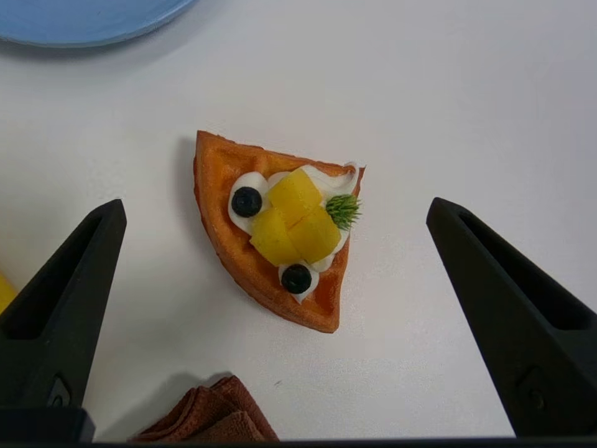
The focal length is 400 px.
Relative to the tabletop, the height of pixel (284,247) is 2.0 inches.
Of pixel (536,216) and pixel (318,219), pixel (318,219) is higher.
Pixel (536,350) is 5.6 inches above the tabletop.
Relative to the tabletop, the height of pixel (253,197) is 1.9 inches.
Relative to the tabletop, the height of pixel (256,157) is 1.4 inches.
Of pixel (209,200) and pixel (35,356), pixel (35,356) is higher.
